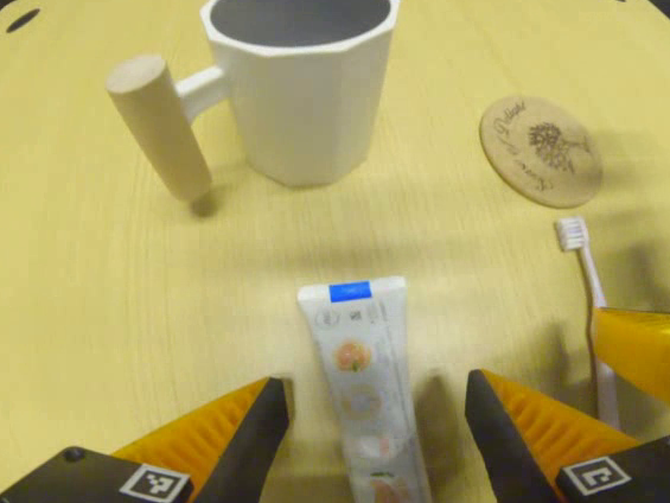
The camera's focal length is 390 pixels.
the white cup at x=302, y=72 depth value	11.0 centimetres.
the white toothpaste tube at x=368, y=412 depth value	14.8 centimetres.
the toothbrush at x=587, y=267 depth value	17.0 centimetres.
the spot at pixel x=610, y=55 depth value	24.6 centimetres.
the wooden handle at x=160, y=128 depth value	11.5 centimetres.
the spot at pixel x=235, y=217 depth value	18.8 centimetres.
